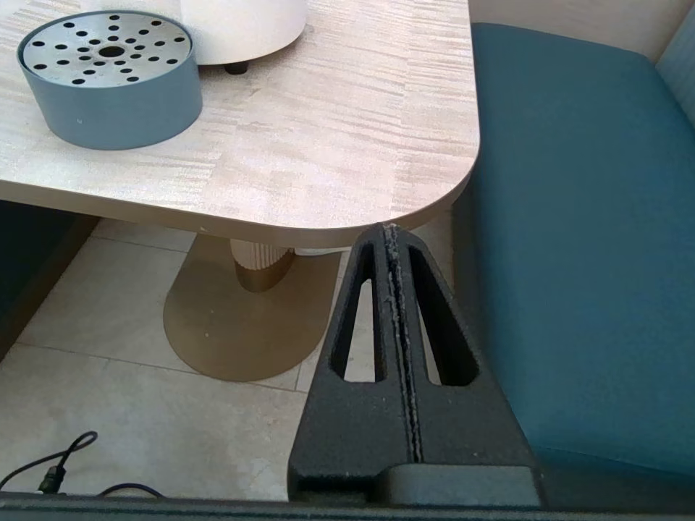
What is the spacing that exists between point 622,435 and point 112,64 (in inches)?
25.96

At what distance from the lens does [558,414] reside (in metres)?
0.58

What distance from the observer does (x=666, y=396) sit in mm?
606

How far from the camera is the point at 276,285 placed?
43.70 inches

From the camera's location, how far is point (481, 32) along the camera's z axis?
125.0cm

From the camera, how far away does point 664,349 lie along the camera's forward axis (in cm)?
65.1

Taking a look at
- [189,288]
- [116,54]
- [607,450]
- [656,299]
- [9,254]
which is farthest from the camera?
[189,288]

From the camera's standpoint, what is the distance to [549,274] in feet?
2.37

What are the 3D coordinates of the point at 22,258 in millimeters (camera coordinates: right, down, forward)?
(-653, -4, 929)

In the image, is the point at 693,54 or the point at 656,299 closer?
the point at 656,299

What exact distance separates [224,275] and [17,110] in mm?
775

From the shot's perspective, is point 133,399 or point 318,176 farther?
point 133,399

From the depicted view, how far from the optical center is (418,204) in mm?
337

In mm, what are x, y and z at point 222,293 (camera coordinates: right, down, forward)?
(-290, 77, 1088)

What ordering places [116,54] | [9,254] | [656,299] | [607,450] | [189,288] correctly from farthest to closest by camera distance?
[189,288] > [9,254] > [656,299] > [607,450] > [116,54]

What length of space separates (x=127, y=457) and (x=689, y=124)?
138.0 cm

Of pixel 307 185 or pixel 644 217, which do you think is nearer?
pixel 307 185

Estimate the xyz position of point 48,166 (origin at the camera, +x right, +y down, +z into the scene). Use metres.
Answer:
(-0.212, -0.067, 0.330)

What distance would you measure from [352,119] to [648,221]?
667mm

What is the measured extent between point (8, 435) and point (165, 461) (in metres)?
0.31

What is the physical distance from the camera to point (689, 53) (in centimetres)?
116.1

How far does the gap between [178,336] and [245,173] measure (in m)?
0.76

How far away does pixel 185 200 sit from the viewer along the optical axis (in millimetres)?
324
